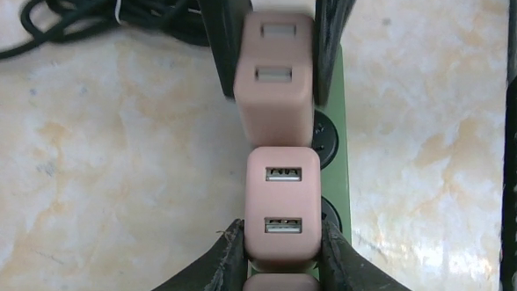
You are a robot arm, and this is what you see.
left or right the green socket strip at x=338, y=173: right
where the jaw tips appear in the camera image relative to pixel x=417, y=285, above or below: above
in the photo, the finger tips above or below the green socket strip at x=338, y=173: below
